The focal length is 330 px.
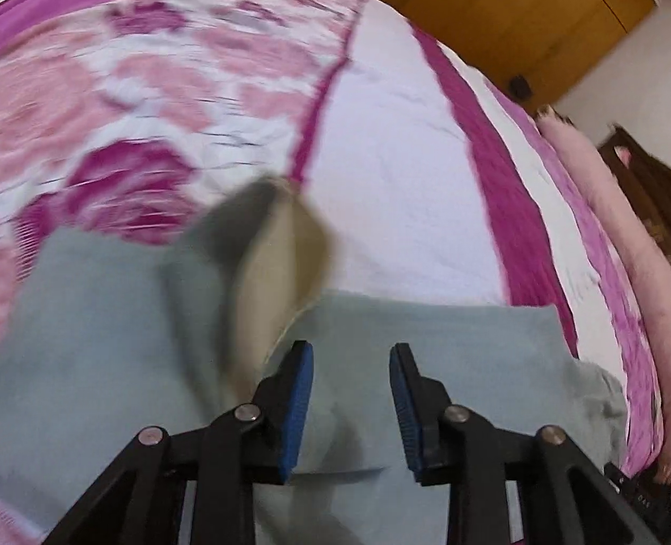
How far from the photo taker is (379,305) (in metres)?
0.181

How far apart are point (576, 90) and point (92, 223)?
3.374 m

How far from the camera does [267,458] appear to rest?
0.215 ft

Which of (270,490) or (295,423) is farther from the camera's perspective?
(270,490)

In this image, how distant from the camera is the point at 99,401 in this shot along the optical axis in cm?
10.1

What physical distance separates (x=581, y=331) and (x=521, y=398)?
0.249 meters

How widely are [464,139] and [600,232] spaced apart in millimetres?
889

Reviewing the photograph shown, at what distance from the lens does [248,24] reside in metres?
0.265

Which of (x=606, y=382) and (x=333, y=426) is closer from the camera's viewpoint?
(x=333, y=426)

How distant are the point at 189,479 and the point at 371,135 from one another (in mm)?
285

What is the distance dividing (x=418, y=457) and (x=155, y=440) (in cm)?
6.4

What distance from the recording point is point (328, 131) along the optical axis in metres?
0.244

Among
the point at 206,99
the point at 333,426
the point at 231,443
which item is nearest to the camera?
the point at 231,443

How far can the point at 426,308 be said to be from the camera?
0.197m

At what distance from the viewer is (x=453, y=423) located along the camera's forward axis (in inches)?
2.78

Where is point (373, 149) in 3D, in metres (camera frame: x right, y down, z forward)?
(0.032, -0.107, 0.266)

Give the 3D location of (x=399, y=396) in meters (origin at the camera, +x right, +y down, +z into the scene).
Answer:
(0.021, 0.040, 0.099)

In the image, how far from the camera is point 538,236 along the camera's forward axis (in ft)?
1.327

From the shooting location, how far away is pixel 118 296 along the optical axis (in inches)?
4.74

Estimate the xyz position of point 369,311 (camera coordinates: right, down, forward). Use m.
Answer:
(0.019, 0.021, 0.177)

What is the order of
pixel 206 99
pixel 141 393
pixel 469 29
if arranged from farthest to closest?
pixel 469 29 > pixel 206 99 > pixel 141 393

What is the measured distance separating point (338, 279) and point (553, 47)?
313.7 cm
